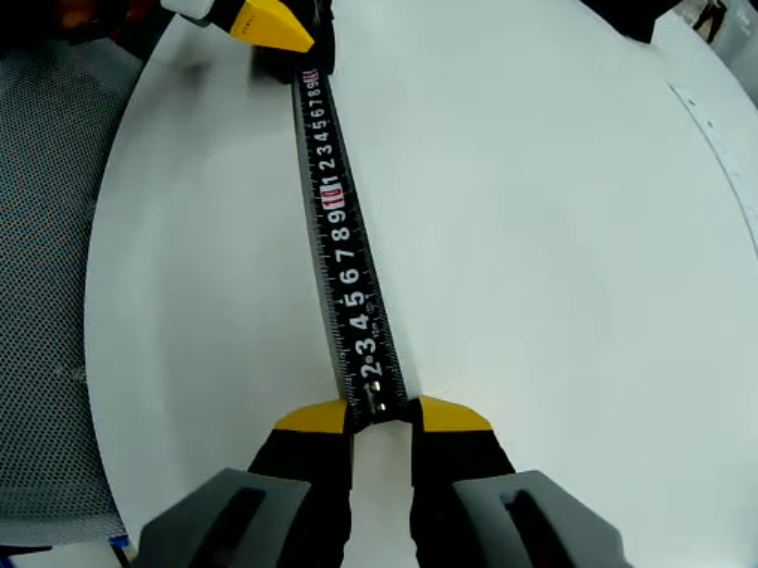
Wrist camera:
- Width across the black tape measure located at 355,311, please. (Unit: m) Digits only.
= 0.022
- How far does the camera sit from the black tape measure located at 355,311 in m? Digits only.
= 0.118
